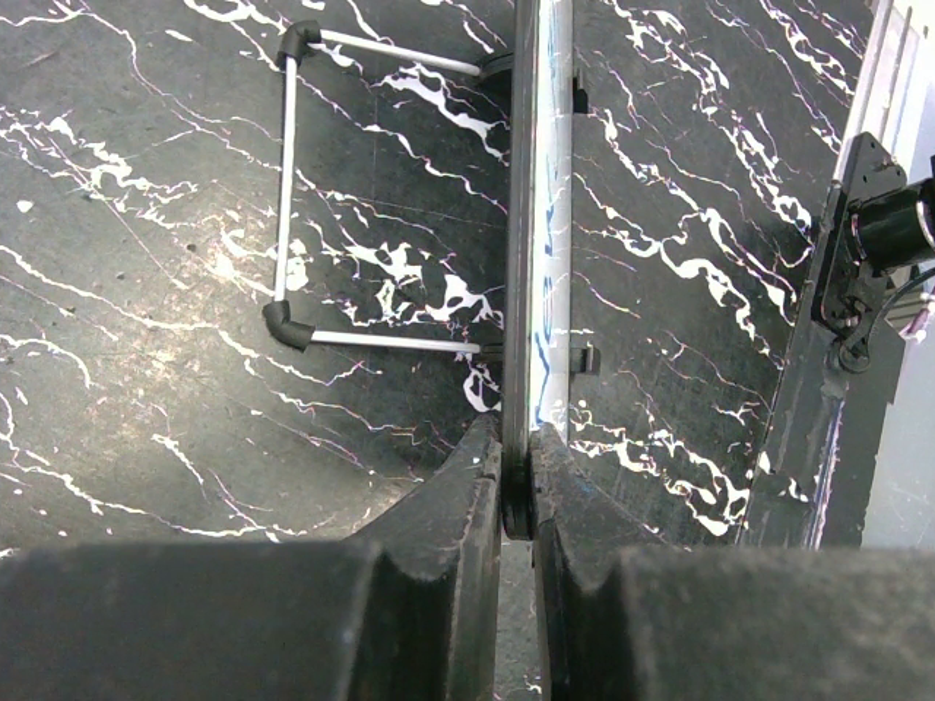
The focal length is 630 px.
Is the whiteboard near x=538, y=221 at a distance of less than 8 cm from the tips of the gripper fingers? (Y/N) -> Y.
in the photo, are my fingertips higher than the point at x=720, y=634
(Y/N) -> Y.
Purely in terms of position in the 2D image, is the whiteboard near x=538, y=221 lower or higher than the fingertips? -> Higher.
